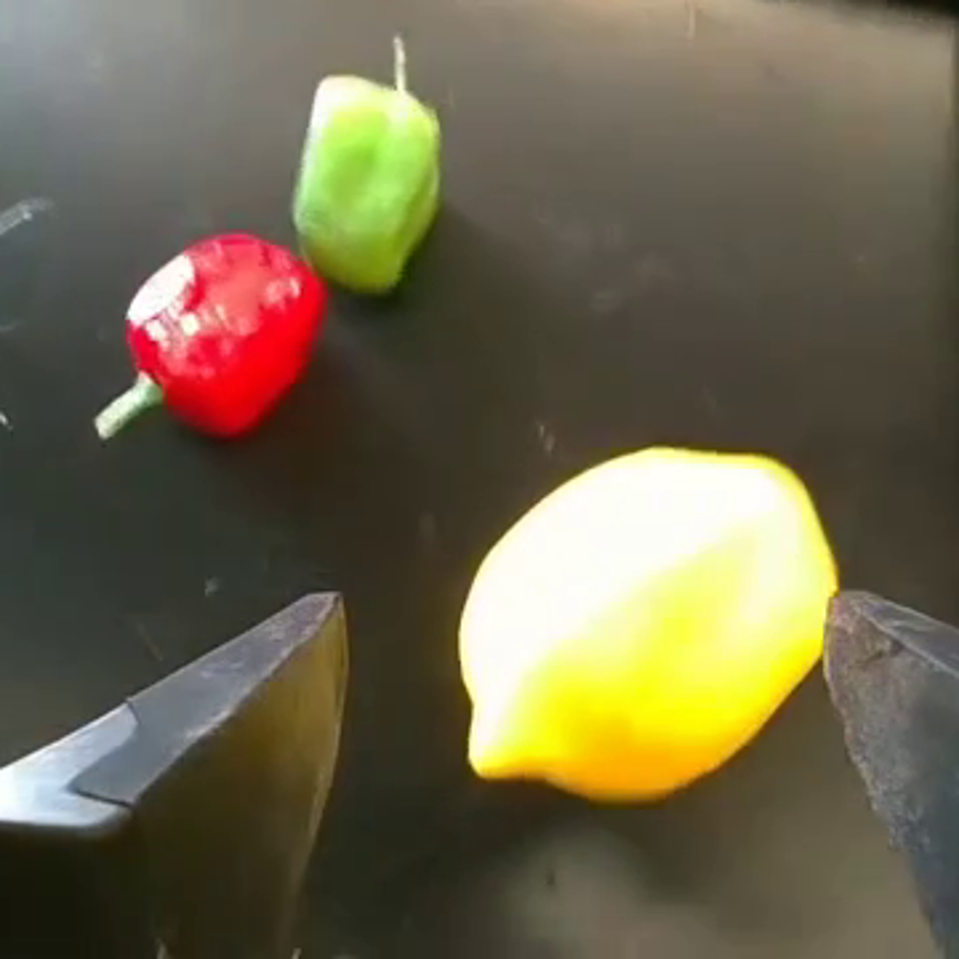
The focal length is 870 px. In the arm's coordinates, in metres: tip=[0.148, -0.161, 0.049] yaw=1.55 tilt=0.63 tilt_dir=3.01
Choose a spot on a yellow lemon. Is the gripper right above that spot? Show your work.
Yellow lemon: at (653, 619)
Going straight down, the gripper lands at: (583, 638)
Error right in the image ≈ 0.010 m
Error up in the image ≈ 0.003 m
Image right, in the arm's axes = (cos(yaw), sin(yaw)) = (cos(1.55), sin(1.55)) = (0.021, 1.000)
Image up, in the arm's axes = (-sin(yaw), cos(yaw)) = (-1.000, 0.021)
Move = error right × image right + error up × image up = 0.010 × (0.021, 1.000) + 0.003 × (-1.000, 0.021) = (-0.003, 0.010) m
Goal = tip + move = (0.148, -0.161) + (-0.003, 0.010) = (0.145, -0.151) m
Length of the move = √((-0.003)² + 0.010²) = 0.010 m
Lined up (within 0.02 m)? 0.010 < 0.02, so yes
